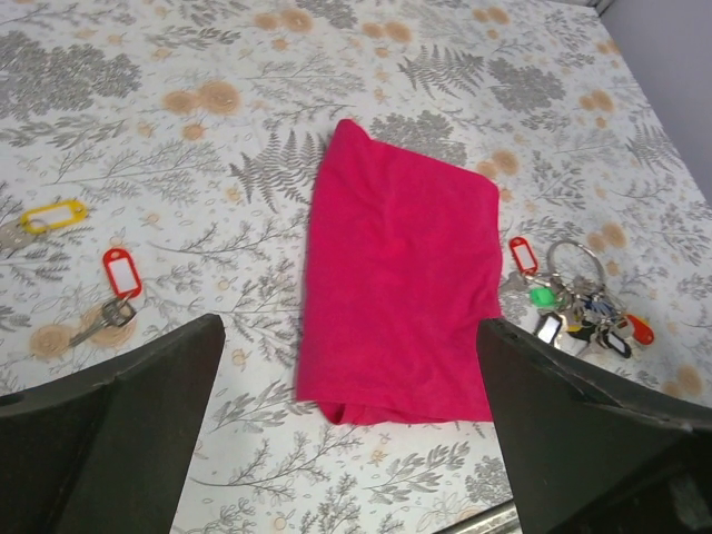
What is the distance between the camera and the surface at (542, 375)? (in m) Its depth is about 0.101 m.
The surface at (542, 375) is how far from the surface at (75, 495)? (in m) Straight line: 0.097 m.
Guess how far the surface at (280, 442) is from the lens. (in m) About 0.357 m from the camera.
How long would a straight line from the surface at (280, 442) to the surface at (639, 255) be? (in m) About 0.533 m.
